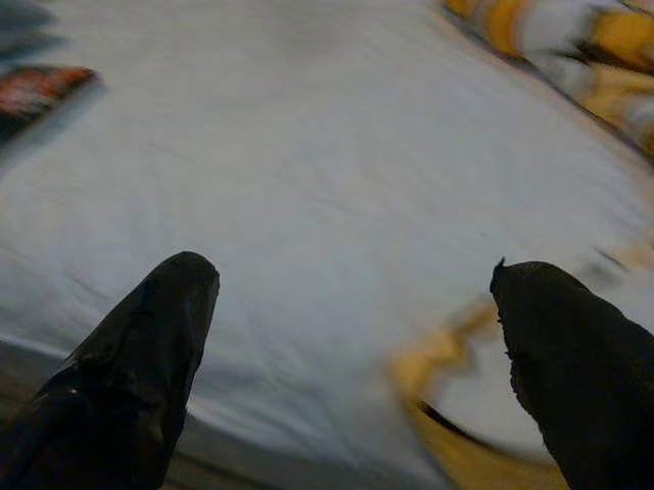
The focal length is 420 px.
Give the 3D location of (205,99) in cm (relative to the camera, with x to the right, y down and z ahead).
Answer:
(-15.0, -17.4, 50.9)

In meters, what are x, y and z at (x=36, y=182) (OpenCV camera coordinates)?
(-0.291, -0.058, 0.411)

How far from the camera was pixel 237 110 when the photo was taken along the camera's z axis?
486 millimetres

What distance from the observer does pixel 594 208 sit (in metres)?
0.342

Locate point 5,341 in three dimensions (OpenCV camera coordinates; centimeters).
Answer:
(-29.0, 9.2, 37.1)

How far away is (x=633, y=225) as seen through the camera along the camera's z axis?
326 mm

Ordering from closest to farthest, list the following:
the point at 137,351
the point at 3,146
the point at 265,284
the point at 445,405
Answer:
1. the point at 137,351
2. the point at 445,405
3. the point at 265,284
4. the point at 3,146

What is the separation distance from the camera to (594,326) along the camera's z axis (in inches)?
2.80

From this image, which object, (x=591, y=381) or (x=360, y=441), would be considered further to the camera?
(x=360, y=441)

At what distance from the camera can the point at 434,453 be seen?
0.255 metres

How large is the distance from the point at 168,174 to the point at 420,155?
252 mm

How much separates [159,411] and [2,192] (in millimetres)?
454

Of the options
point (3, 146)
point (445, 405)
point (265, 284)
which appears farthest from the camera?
point (3, 146)

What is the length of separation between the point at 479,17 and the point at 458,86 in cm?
15.4

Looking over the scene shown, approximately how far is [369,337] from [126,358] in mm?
240

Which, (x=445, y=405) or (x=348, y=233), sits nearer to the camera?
(x=445, y=405)

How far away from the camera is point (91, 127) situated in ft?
1.560

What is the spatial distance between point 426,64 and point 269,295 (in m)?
0.397

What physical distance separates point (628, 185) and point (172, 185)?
41.5 centimetres

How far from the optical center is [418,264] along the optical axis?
1.043 feet

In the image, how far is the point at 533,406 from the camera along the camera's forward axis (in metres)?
0.081

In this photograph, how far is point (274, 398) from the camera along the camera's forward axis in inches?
11.57

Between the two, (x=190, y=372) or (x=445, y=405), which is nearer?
(x=190, y=372)
